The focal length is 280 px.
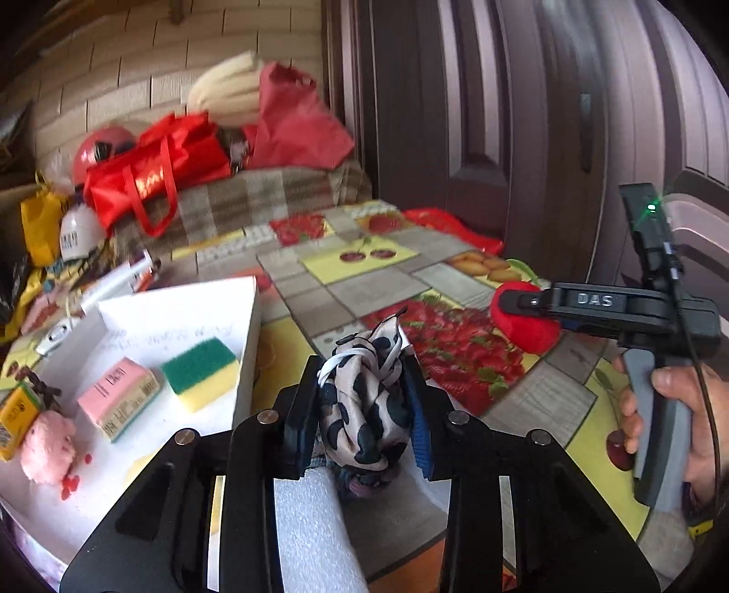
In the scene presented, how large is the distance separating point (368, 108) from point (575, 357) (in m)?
0.82

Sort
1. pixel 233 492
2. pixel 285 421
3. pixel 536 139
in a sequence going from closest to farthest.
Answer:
pixel 233 492
pixel 285 421
pixel 536 139

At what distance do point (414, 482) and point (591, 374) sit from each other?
0.614ft

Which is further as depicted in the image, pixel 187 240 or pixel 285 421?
pixel 187 240

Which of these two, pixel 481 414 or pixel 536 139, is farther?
pixel 536 139

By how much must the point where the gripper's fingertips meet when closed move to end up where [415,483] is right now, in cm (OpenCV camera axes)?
(3.2, 7.2, 0.4)

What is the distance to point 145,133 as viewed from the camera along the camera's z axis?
48.3 centimetres

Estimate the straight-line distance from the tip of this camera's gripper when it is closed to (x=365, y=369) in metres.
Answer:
0.04

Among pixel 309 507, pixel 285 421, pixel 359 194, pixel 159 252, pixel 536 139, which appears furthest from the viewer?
pixel 359 194

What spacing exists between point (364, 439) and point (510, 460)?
44 millimetres

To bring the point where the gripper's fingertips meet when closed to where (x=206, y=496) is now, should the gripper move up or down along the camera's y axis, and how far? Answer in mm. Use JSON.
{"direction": "down", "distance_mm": 19}

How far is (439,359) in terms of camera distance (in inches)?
8.96

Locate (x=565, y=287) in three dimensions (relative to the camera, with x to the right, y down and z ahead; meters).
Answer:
(0.116, -0.006, 0.128)

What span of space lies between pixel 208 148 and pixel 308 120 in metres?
0.27

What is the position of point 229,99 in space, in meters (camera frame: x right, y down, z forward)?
(-0.355, -0.542, 0.561)

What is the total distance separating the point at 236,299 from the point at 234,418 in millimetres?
173

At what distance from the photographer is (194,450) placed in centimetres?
6.0

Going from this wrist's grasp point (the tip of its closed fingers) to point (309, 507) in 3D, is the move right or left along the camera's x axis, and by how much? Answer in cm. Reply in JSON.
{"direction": "left", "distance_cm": 2.3}

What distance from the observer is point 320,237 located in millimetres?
501

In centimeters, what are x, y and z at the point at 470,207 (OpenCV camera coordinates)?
(31.4, -25.9, 72.7)

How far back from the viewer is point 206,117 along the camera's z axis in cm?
51.9

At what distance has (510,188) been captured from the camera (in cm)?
58.3

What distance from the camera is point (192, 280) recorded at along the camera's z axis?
0.39 meters

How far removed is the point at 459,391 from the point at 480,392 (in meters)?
0.02

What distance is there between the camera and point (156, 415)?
0.17 metres

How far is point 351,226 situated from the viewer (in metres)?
0.53

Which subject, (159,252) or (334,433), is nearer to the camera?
(334,433)
